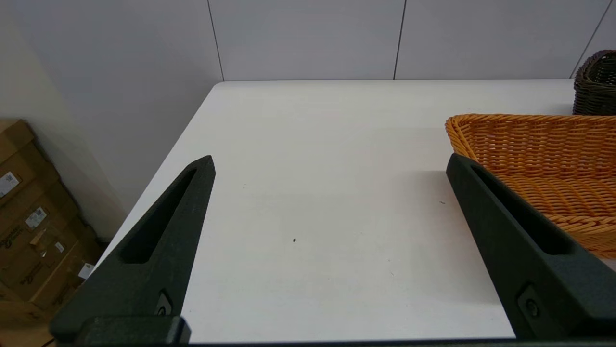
**Question:** how far point column 305, row 161 from the orange-tan basket at pixel column 539, row 154
**Answer:** 32.5 centimetres

**Question:** From this vantage point, how far off is the orange-tan basket at pixel column 539, row 154?
**Answer:** 41.7 centimetres

**Question:** nearer the camera? point column 503, row 160 or point column 171, row 124
**Answer:** point column 503, row 160

**Question:** the camera and point column 475, row 97 less than 100 centimetres apart?
**Answer:** yes

**Question:** Between point column 171, row 124 and point column 116, row 238, how far is it?
**Answer:** 50.3 centimetres

**Question:** So how far away from us is point column 116, row 238 in this picture?
**Answer:** 36.1 centimetres

**Question:** Which would the camera see as farther away: point column 281, row 301 or point column 337, row 70?
**Answer:** point column 337, row 70

**Question:** Say the depth of point column 305, row 161.
**Answer:** 48.2 centimetres

